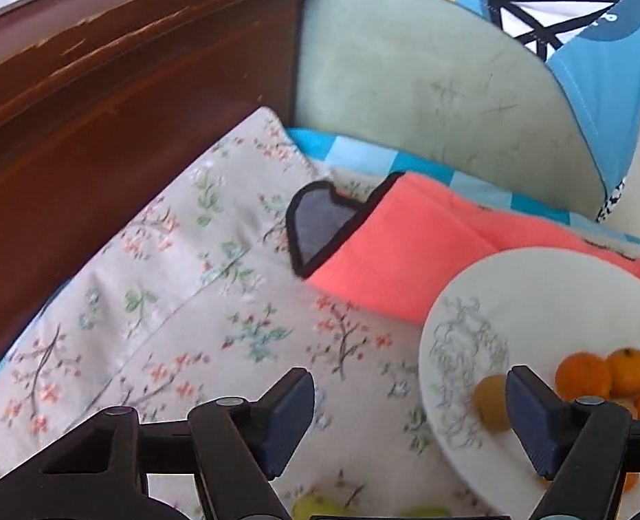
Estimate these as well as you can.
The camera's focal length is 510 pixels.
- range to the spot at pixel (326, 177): 42.3 cm
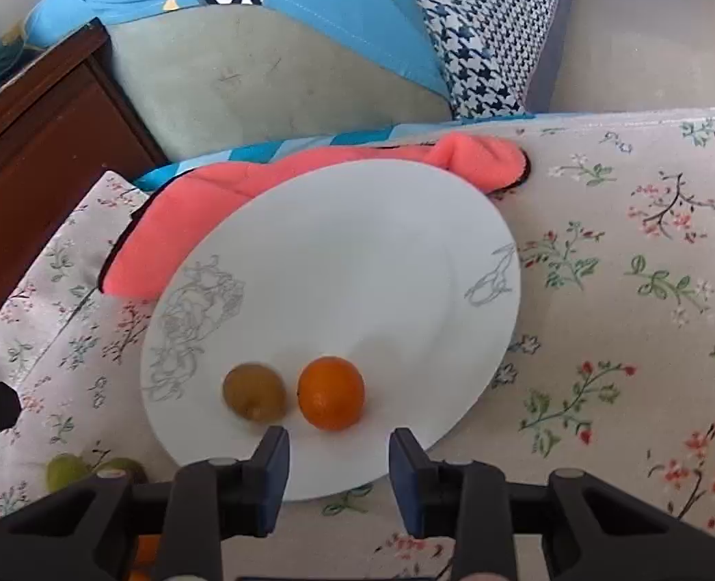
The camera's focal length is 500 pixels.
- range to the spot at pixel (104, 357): 31.2 cm
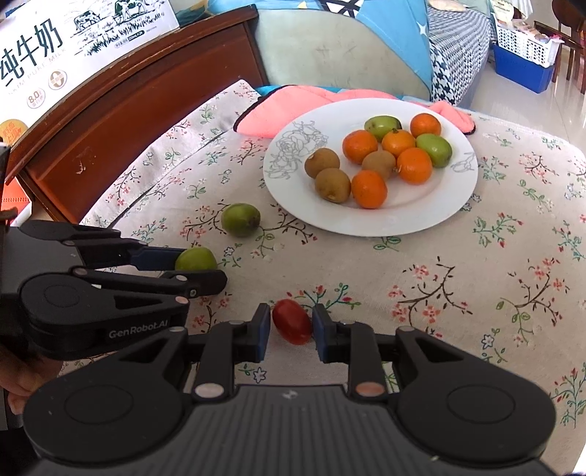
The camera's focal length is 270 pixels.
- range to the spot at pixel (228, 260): 21.9 cm
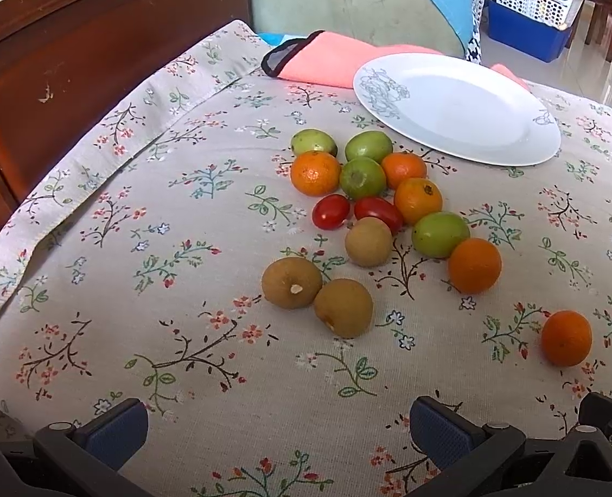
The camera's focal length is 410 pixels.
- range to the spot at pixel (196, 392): 18.0 cm
